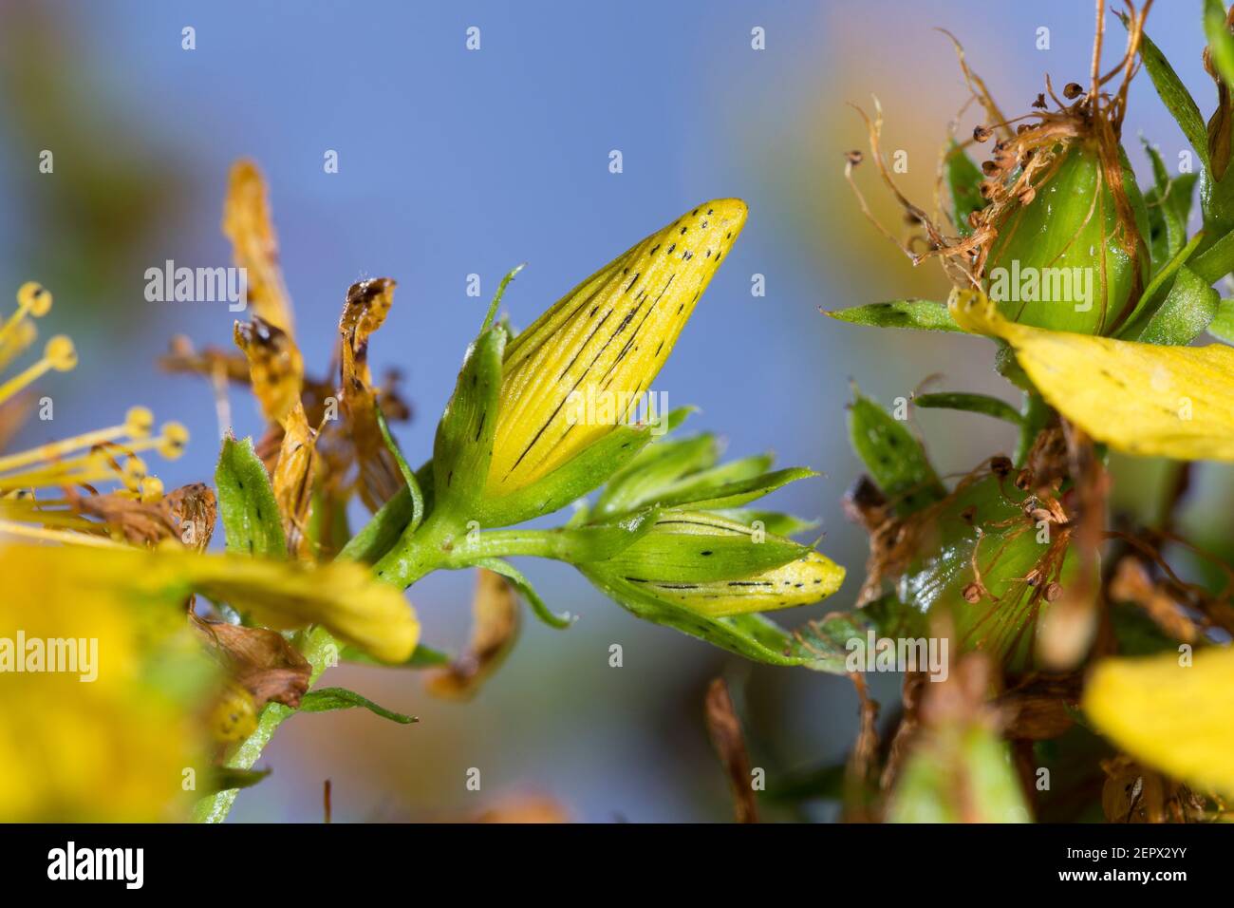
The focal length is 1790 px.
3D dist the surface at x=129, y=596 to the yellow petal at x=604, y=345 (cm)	1.5
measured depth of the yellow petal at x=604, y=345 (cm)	5.2
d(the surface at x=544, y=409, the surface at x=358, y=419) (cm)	0.8
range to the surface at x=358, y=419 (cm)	5.7
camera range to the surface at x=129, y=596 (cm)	4.4
